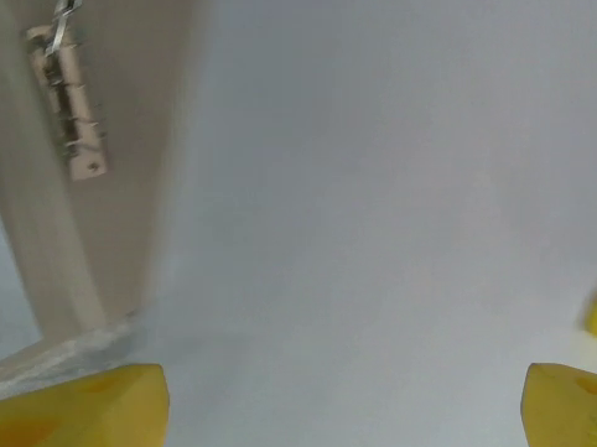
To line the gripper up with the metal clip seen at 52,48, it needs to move 8 inches left.
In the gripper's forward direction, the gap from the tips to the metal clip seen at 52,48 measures 10 inches.
